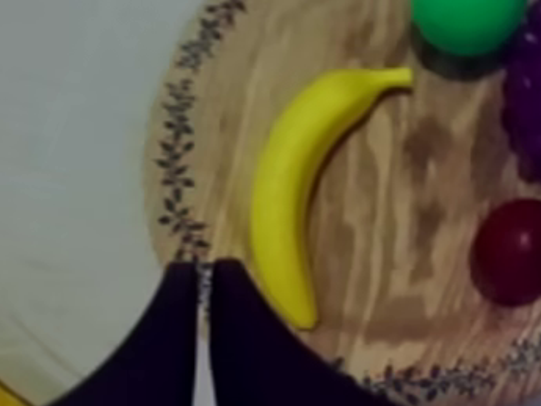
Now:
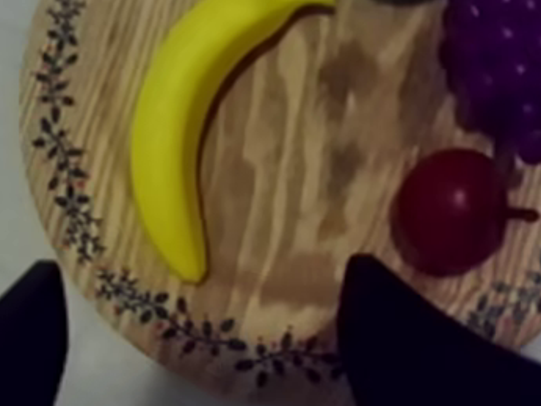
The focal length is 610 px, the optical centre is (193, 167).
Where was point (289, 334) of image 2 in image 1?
[390, 366]
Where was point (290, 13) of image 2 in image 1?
[376, 96]
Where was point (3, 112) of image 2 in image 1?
[127, 193]
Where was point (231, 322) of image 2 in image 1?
[341, 360]
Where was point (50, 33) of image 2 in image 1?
[167, 124]
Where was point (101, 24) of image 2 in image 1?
[212, 114]
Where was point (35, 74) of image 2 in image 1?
[156, 161]
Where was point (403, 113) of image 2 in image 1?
[475, 173]
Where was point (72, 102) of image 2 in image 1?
[192, 183]
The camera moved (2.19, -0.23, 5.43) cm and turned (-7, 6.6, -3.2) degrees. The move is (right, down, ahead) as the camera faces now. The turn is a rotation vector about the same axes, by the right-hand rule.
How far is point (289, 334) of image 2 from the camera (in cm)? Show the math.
In image 1: (390, 366)
Lens distortion: too large to triangulate
Depth by eye ~ 27.5 cm
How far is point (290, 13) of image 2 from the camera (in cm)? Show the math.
In image 1: (376, 96)
Lens distortion: too large to triangulate
Depth by eye ~ 29.5 cm
